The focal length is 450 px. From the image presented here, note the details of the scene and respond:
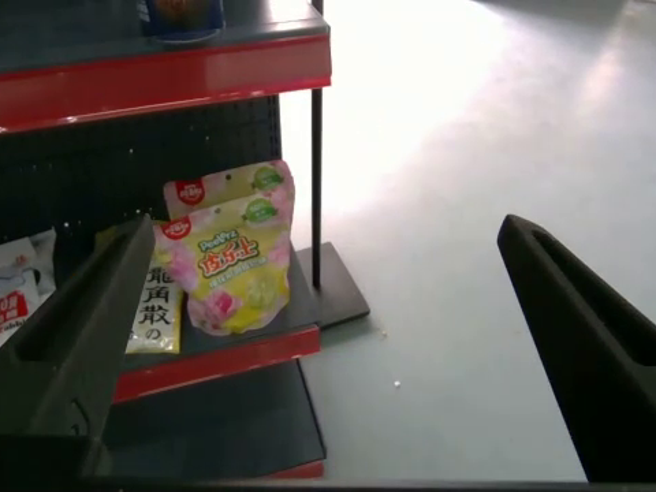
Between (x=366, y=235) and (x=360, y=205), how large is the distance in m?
0.152

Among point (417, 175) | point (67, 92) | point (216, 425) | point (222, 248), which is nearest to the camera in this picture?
point (67, 92)

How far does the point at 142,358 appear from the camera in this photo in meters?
0.612

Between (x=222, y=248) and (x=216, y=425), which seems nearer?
(x=222, y=248)

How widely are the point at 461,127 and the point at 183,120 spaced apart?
5.247 ft

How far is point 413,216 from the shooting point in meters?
1.676

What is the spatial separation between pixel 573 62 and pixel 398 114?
111.2 centimetres

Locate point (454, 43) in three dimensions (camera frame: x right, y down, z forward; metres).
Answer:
(0.691, -1.122, 2.555)

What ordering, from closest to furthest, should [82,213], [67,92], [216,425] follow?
[67,92] → [82,213] → [216,425]

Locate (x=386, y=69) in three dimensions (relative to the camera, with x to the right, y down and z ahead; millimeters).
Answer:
(293, -910, 2351)

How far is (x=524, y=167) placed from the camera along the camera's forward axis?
1914 mm

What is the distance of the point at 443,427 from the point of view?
1.183m

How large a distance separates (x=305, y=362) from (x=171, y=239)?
0.807 m

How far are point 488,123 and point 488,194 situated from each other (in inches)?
18.70

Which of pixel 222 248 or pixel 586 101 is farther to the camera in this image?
pixel 586 101

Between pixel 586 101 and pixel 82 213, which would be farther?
pixel 586 101

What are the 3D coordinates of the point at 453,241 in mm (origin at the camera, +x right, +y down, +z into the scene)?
(428, -17, 1606)

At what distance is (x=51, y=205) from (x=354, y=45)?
2106 millimetres

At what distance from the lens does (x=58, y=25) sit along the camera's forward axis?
363mm

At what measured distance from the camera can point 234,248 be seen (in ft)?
1.900

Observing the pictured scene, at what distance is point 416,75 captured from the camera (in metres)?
2.313

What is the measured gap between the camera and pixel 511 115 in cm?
213.6

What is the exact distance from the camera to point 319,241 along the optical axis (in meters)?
1.243
